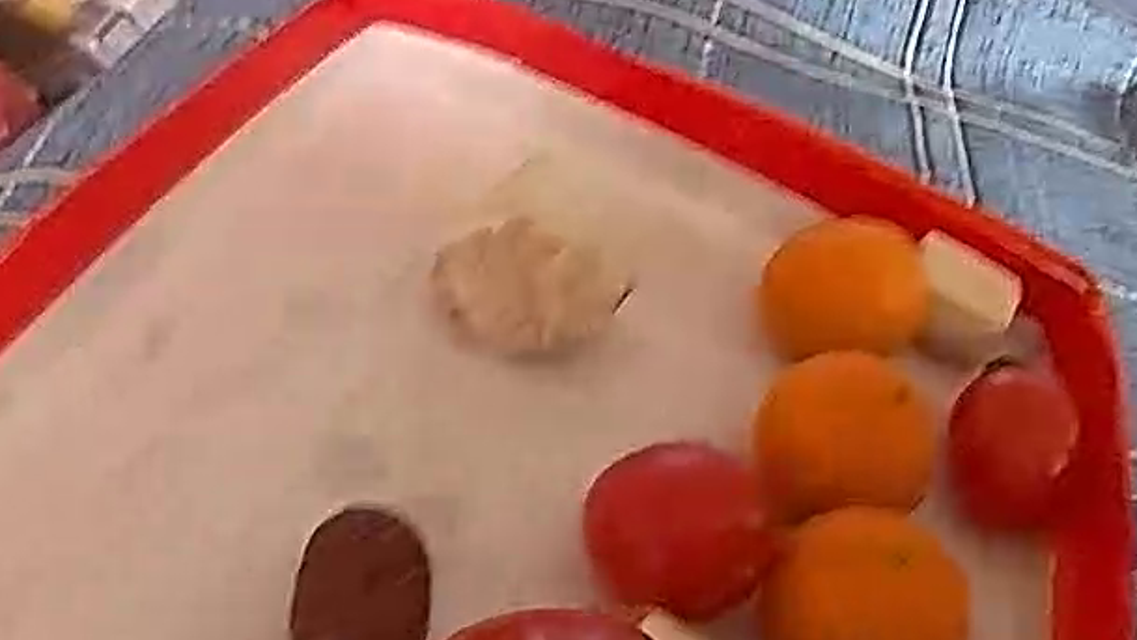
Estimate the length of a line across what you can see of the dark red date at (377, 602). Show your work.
Actual span ≈ 2.1 cm
Edges: (290, 602), (432, 602)
Apparent span = 432 − 290 = 142 px
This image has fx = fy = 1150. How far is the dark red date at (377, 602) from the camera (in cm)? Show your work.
Depth = focal length × actual span / apparent span = 1150 × 2.1 / 142 = 17.0 cm
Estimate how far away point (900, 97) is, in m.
0.34
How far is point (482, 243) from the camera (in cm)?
21.5
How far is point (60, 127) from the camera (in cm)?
24.7
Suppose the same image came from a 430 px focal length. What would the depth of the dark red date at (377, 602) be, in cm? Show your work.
Depth = focal length × actual span / apparent span = 430 × 2.1 / 142 = 6.4 cm
